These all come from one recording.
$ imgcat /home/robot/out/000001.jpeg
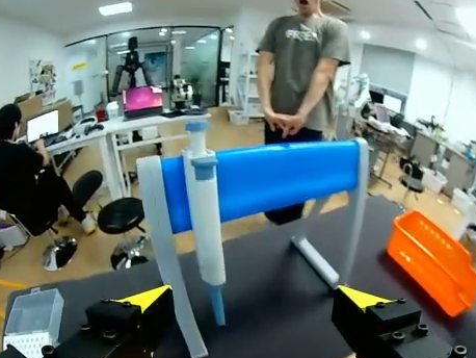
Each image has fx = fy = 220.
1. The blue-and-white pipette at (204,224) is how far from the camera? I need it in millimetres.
177
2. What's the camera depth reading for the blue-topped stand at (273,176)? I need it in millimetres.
230
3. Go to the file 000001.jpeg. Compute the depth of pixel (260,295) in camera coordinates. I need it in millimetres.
350
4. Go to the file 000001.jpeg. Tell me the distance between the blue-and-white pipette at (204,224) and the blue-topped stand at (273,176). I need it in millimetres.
93
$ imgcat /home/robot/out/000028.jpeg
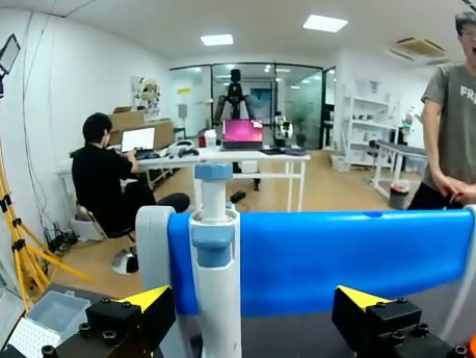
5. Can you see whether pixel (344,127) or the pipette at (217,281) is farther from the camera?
pixel (344,127)
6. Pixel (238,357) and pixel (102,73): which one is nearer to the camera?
pixel (238,357)
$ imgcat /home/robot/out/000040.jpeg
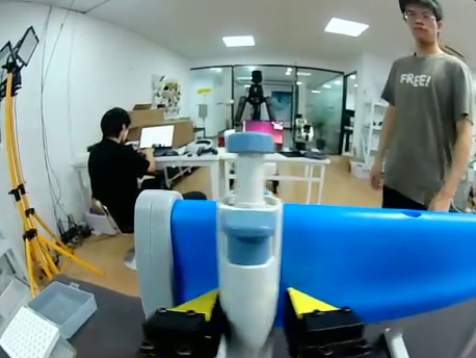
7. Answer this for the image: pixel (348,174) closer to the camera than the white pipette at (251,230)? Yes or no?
No
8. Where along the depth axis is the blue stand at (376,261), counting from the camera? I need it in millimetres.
92
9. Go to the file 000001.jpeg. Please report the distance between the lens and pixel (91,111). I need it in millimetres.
4354
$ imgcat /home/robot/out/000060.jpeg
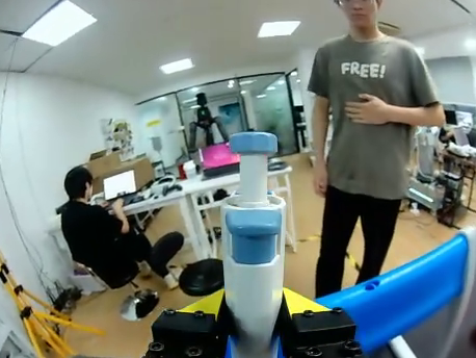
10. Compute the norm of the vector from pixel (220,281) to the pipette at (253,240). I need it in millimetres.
1159
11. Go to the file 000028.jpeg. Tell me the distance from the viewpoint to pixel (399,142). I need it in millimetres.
3804
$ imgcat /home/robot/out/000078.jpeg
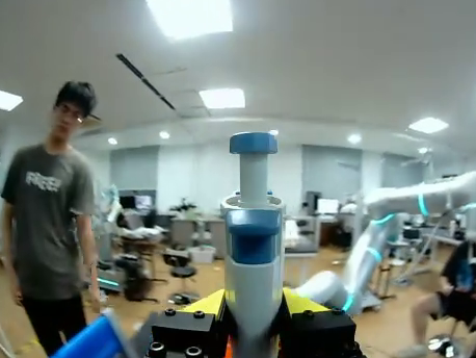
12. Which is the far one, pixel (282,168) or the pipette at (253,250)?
pixel (282,168)
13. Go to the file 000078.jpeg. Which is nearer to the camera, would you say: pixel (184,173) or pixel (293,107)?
pixel (293,107)
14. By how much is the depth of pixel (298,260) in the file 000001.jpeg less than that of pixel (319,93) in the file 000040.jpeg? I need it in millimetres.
4639
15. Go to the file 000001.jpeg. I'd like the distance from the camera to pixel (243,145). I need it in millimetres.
3201
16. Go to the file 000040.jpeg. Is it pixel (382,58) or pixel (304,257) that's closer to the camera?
pixel (304,257)
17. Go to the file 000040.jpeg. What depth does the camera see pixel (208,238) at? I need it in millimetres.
103
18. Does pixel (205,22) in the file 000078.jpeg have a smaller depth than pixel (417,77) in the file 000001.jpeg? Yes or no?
Yes
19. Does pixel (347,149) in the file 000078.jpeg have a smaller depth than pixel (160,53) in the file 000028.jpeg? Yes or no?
No
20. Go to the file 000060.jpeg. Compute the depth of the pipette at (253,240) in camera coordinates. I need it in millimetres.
78
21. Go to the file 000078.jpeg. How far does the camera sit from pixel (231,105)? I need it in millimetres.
3319
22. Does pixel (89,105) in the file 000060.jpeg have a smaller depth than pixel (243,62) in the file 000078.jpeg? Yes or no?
No
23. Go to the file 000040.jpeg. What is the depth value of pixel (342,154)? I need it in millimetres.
5170
